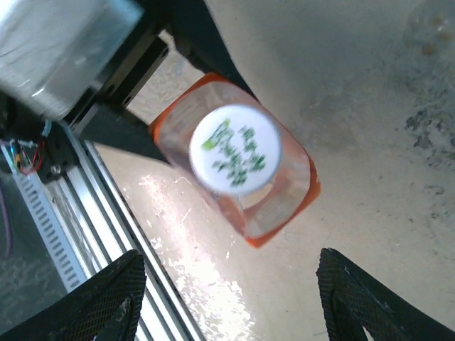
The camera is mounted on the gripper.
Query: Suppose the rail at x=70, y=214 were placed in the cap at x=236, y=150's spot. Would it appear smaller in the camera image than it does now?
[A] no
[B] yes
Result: [A] no
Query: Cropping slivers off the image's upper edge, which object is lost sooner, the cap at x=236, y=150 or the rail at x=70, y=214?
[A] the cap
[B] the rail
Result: [A] the cap
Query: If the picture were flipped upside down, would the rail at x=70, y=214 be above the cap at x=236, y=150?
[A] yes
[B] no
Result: [A] yes
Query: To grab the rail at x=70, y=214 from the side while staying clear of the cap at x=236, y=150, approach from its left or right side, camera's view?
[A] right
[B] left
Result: [B] left
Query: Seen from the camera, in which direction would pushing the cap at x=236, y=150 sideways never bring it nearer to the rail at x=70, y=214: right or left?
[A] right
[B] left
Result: [A] right
